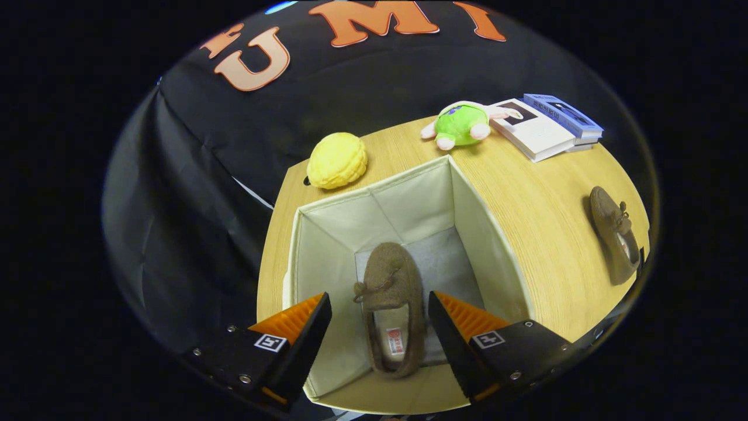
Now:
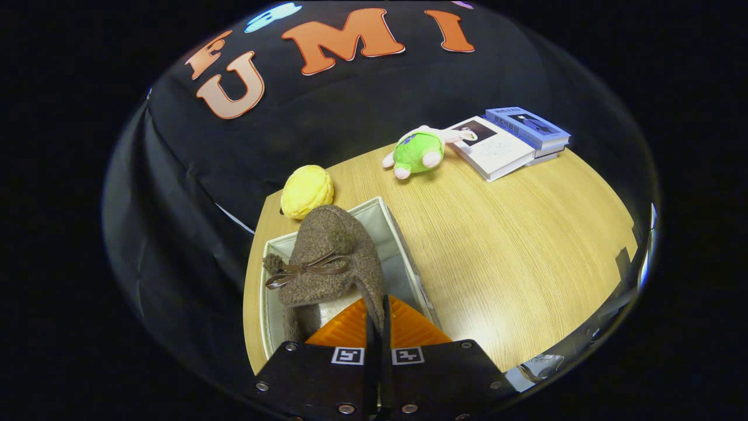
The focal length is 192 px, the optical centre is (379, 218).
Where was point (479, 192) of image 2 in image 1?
[525, 171]
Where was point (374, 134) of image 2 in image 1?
[408, 106]
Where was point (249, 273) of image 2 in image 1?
[267, 250]
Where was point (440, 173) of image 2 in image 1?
[483, 149]
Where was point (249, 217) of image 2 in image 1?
[267, 191]
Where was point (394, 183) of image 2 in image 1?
[435, 154]
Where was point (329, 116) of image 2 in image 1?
[360, 85]
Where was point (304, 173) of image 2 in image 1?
[335, 140]
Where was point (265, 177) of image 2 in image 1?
[287, 149]
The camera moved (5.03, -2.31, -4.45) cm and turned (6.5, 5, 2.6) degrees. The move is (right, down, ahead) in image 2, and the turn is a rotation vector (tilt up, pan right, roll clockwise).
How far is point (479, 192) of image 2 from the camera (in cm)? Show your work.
Same point in image 1: (525, 171)
Lens distortion: too large to triangulate
Depth by eye ≈ 39.8 cm
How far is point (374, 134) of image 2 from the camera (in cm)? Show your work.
Same point in image 1: (408, 106)
Lens distortion: too large to triangulate
Depth by eye ≈ 66.6 cm
